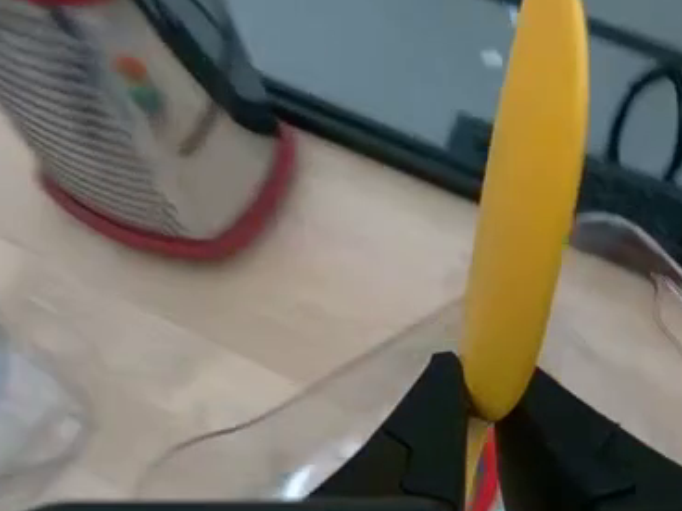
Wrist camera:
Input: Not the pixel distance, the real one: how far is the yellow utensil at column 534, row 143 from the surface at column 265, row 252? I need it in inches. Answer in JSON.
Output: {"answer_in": 13.7}
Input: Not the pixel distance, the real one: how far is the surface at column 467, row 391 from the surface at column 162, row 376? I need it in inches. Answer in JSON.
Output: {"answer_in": 12.5}
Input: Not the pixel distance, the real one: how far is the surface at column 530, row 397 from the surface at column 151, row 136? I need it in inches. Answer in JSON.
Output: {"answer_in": 10.6}
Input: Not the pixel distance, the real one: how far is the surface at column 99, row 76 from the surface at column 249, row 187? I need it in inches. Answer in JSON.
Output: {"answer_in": 4.8}
